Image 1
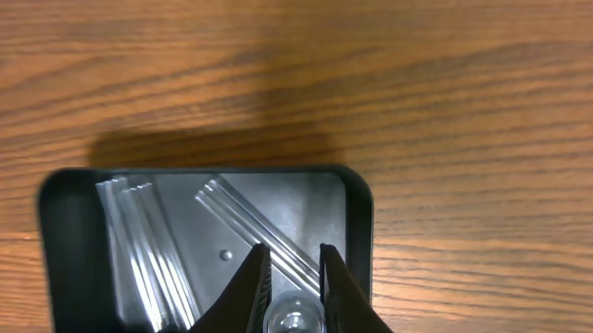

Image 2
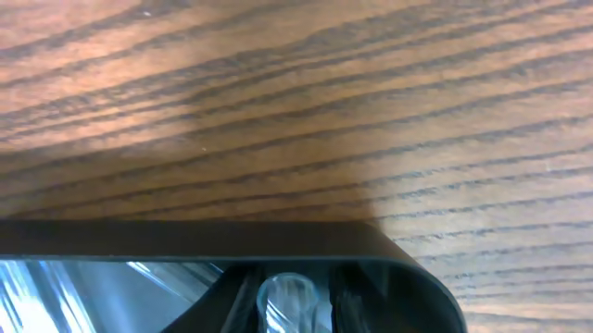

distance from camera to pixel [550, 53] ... 100 millimetres
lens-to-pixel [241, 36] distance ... 106 millimetres
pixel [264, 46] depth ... 106 millimetres
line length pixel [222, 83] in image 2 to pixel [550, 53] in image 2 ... 112 millimetres
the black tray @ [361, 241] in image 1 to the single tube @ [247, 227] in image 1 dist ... 75 millimetres
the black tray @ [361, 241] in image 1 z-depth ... 183 millimetres
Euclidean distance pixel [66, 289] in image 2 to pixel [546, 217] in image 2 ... 188 millimetres
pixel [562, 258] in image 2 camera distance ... 110 millimetres
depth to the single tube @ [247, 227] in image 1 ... 205 millimetres
